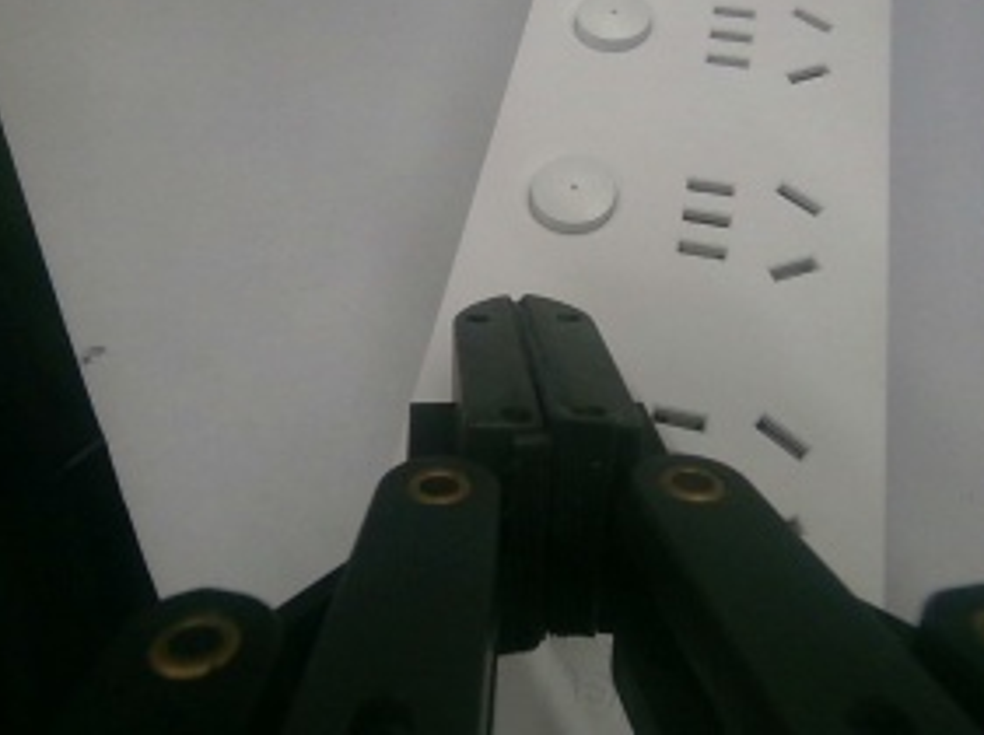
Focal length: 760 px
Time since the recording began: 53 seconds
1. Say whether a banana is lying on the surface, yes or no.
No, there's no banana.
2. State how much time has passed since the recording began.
53 seconds have passed since the recording began.
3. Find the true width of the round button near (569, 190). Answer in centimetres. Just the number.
1.4
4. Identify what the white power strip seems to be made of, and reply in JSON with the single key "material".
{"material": "plastic"}
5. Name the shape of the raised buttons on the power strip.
Round, like discs.
